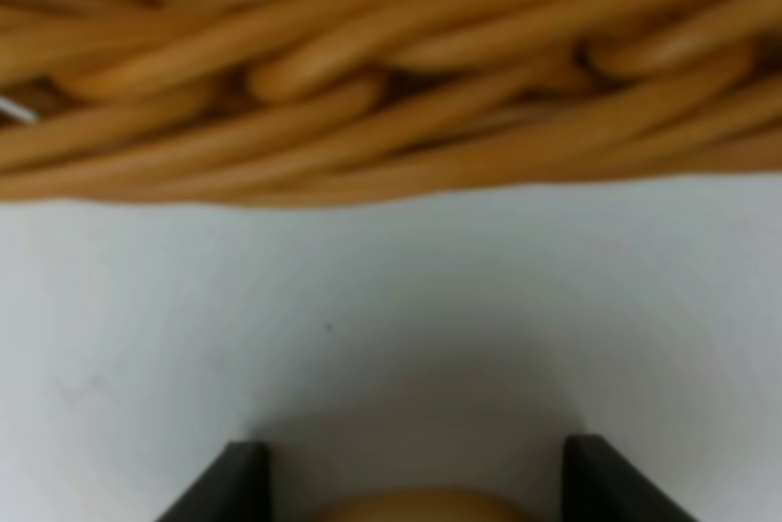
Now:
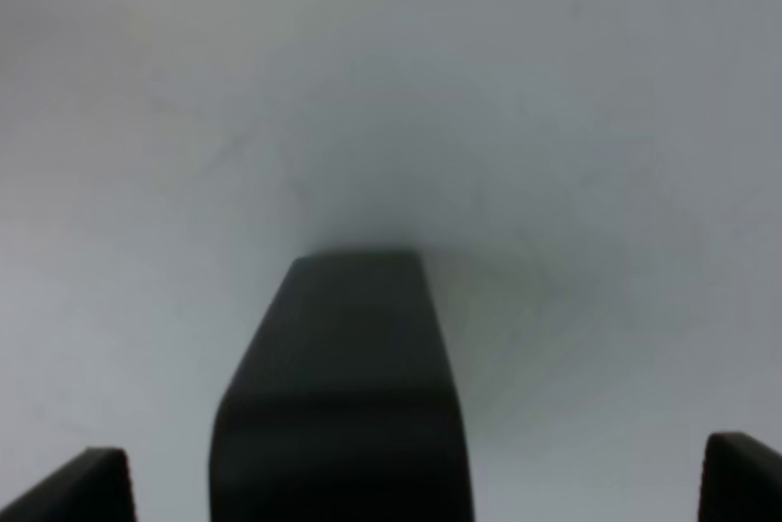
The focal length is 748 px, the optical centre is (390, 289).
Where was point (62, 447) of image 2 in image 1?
out of view
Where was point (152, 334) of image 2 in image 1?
out of view
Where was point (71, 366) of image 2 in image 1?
out of view
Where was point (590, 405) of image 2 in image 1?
out of view
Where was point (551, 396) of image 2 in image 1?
out of view
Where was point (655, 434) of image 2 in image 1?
out of view
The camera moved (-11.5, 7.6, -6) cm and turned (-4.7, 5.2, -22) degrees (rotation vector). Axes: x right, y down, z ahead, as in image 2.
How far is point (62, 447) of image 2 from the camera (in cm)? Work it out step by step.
In image 1: out of view, so can't triangulate
Depth ≈ 20.8 cm
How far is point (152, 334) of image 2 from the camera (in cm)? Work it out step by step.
In image 1: out of view, so can't triangulate
Depth ≈ 20.2 cm
